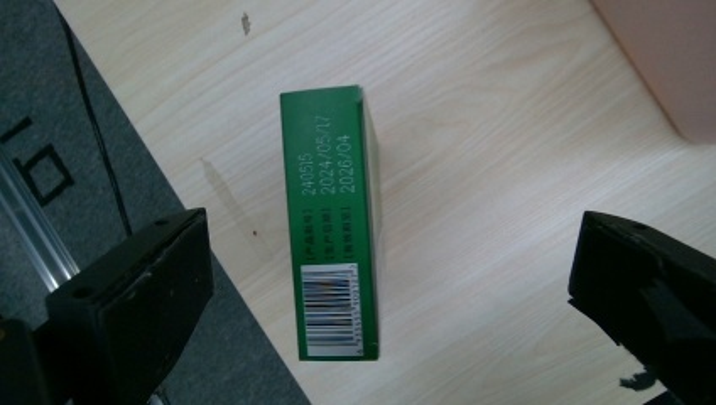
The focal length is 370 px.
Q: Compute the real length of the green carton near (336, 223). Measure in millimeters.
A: 92
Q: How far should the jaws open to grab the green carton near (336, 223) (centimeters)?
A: 2.8
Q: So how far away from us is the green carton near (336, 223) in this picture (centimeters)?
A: 12.4
